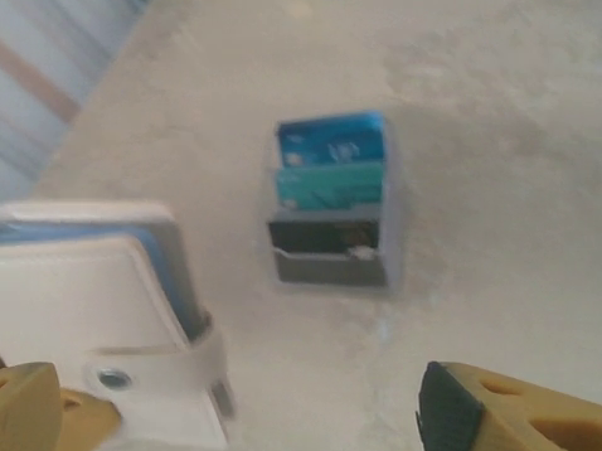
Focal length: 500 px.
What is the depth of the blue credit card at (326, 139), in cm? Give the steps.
Actual size: about 8.4 cm
Edge pixels: (279, 143), (383, 135)
Size in the image = sqrt((383 - 279)^2 + (143 - 135)^2) = 104 px
Depth = focal length * actual size / size in the image = 500 * 8.4 / 104 = 40.4 cm
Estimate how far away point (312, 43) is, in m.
0.547
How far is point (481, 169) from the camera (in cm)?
37.7
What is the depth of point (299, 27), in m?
0.573
